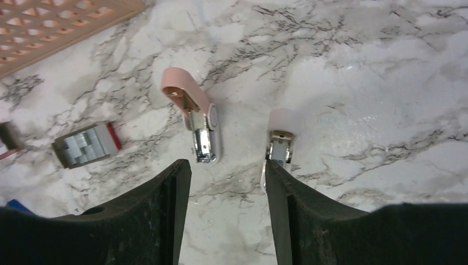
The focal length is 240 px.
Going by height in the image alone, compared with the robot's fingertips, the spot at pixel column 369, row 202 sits lower.
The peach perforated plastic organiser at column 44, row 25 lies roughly 21 centimeters from the fingertips.
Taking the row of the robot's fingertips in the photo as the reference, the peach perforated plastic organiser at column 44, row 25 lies above it.
